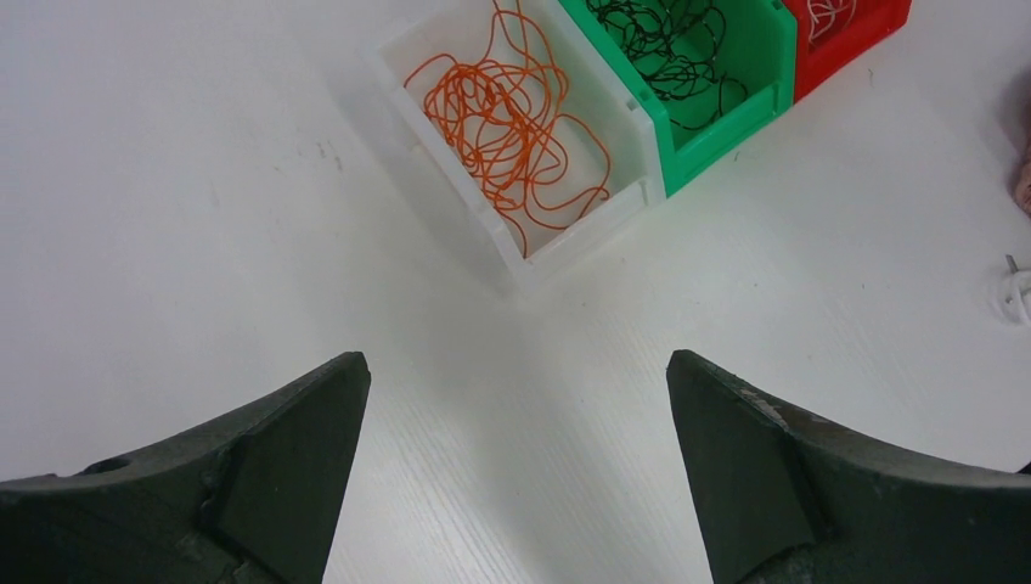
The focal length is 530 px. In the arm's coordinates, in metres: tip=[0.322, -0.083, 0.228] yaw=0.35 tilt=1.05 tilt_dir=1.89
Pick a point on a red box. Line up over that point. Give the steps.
Red box: pixel (843, 43)
Spot straight below the gripper: (503, 373)
Error right in the picture ≈ 0.242 m
Error up in the picture ≈ 0.231 m
Picture right, in the arm's axes = (cos(yaw), sin(yaw)) = (cos(0.35), sin(0.35)) = (0.939, 0.343)
Picture up, in the arm's axes = (-sin(yaw), cos(yaw)) = (-0.343, 0.939)
Move = error right × picture right + error up × picture up = 0.242 × (0.939, 0.343) + 0.231 × (-0.343, 0.939) = (0.148, 0.300) m
New position = tip + move = (0.322, -0.083) + (0.148, 0.300) = (0.470, 0.217) m
Distance to move = √(0.148² + 0.300²) = 0.335 m
Lined up before the move (within 0.02 m)? 0.335 ≥ 0.02, so no
